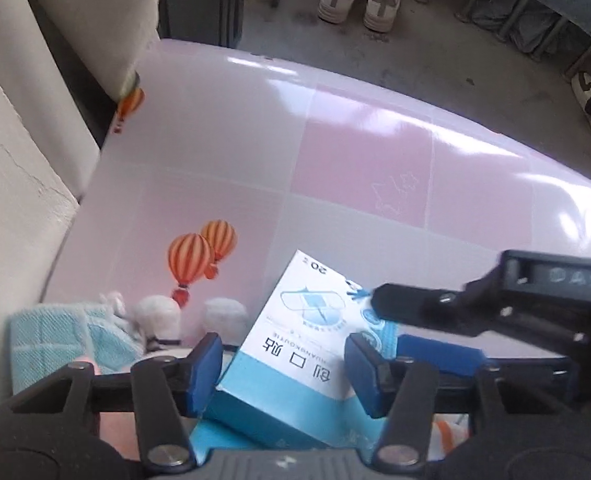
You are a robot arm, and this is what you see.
Looking at this photo, what's the depth of point 29,184? Measure in millimetres. Return JSON. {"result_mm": 180}
Is point 129,45 nearer the camera than point 295,371 is? Return JSON. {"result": false}
Need the farther of point 30,42 and point 64,363 from the camera. Return JSON. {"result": "point 64,363"}
in the picture how much farther away point 569,101 is than point 224,210
Measure in millimetres. Return JSON. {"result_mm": 754}
